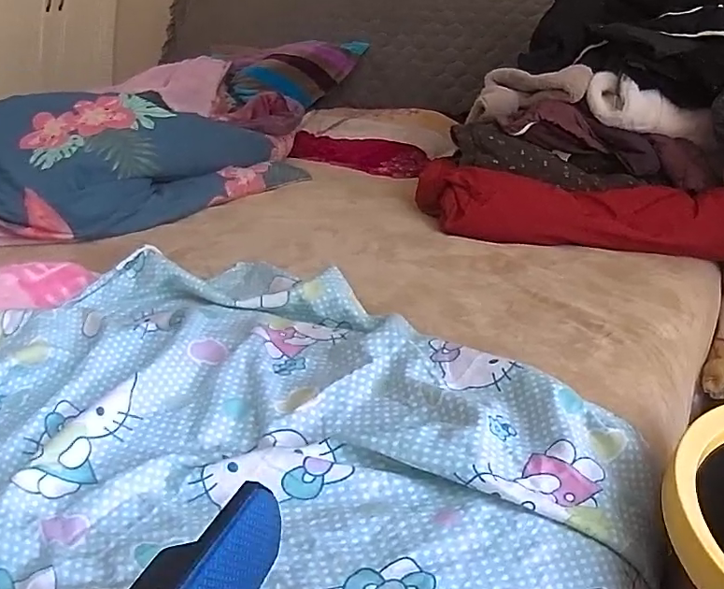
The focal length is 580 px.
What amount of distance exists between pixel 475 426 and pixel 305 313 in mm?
246

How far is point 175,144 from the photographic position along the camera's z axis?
0.970 meters

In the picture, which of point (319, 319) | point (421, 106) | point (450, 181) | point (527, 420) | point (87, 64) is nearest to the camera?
point (527, 420)

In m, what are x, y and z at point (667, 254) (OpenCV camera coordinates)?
(0.467, -0.068, 0.798)

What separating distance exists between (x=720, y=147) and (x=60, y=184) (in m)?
1.090

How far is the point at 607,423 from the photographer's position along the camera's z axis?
37.2 centimetres

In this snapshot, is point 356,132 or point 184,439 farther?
point 356,132

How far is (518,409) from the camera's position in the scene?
39.4 cm

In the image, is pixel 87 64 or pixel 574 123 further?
pixel 87 64

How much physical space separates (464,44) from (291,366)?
1.326 meters

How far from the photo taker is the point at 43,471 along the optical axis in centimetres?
31.9

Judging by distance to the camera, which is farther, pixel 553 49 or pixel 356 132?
pixel 356 132

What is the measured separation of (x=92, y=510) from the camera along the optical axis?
1.010ft

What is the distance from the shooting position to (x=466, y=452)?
0.333 metres

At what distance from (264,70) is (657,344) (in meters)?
1.429

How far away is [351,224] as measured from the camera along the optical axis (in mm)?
916

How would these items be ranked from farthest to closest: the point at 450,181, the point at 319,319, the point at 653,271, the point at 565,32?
the point at 565,32 → the point at 450,181 → the point at 653,271 → the point at 319,319

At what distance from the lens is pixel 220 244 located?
825 millimetres

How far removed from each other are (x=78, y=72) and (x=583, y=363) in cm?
302.2

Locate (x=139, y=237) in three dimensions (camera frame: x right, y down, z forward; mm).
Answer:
(-356, -91, 862)

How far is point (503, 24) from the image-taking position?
1433mm

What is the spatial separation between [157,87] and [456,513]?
1.372 meters

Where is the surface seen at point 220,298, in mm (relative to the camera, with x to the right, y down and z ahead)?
(-139, 3, 553)
